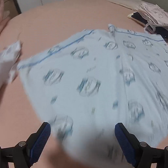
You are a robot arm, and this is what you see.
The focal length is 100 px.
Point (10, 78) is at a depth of 9.1 inches.
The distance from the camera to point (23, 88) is 8.2 inches.
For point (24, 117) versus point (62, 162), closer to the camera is point (62, 162).
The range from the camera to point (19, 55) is 11.1 inches.
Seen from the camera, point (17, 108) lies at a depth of 7.2 inches.
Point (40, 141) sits 3.0 inches from the camera.
